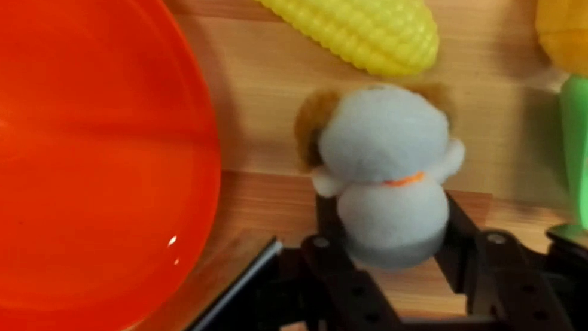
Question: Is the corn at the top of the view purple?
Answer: No, it's yellow.

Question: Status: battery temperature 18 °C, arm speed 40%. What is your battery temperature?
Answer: 18 °C

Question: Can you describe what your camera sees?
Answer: A black gripper holds a small white and brown plush toy above a wooden surface, with a large orange-red plate on the left, a yellow toy corn cob at the top and a green and orange object at the right edge.

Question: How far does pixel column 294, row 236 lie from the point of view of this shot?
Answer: Somewhere near 20.1 cm.

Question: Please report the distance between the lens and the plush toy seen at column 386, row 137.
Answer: About 12.8 cm.

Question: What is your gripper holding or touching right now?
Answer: It is holding a small stuffed animal between its black fingers.

